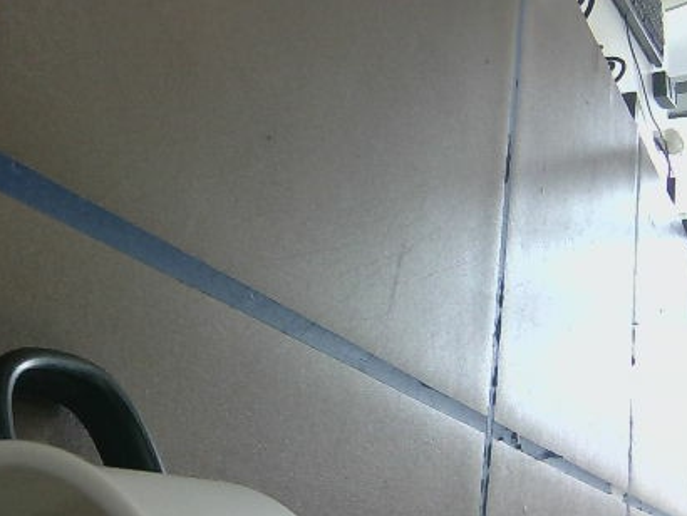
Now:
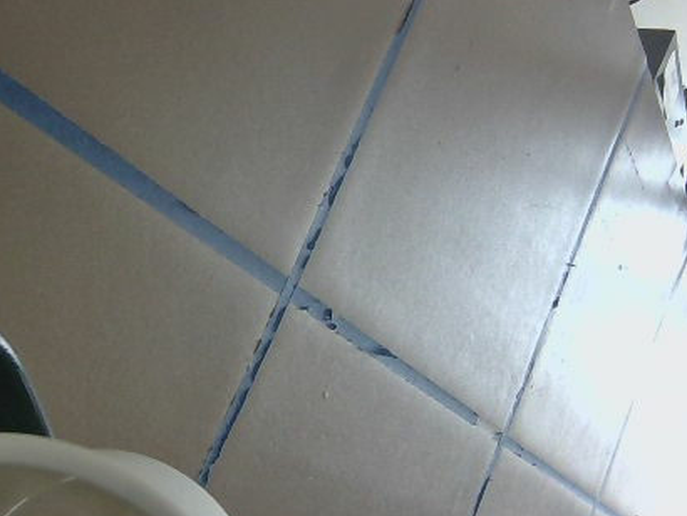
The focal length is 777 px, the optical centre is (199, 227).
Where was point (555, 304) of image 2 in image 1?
[633, 361]
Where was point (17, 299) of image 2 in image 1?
[348, 511]
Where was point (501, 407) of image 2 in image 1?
[622, 470]
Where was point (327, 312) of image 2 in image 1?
[513, 435]
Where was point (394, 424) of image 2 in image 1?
out of view
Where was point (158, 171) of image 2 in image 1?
[404, 362]
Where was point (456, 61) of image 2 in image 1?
[540, 187]
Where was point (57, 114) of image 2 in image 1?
[347, 343]
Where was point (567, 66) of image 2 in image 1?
[598, 158]
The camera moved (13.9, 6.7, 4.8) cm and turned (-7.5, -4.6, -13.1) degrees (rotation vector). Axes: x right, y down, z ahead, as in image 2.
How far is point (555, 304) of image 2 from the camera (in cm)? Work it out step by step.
Match in image 1: (633, 361)
Lens distortion: small
With the camera's turn undone = (633, 361) rotated by (7.5, 4.6, 13.1) degrees = (675, 367)
Disparity in x = 675 - 555 = 120 px
Pixels from centre = 675 - 199 = 476 px
Depth = (focal length * move right - pixels from centre * move ahead) / disparity = (777 * 13.9 - 476 * 4.8) / 120 = (10800.3 - 2284.8) / 120 = 8515.5 / 120 = 71.0 cm
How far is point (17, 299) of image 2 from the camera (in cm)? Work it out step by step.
Match in image 1: (348, 511)
Lens distortion: small
With the camera's turn undone = (348, 511) rotated by (7.5, 4.6, 13.1) degrees = (350, 437)
Disparity in x = 350 - 17 = 333 px
Pixels from centre = 350 - 199 = 151 px
Depth = (focal length * move right - pixels from centre * move ahead) / disparity = (777 * 13.9 - 151 * 4.8) / 333 = (10800.3 - 724.8) / 333 = 10075.5 / 333 = 30.3 cm
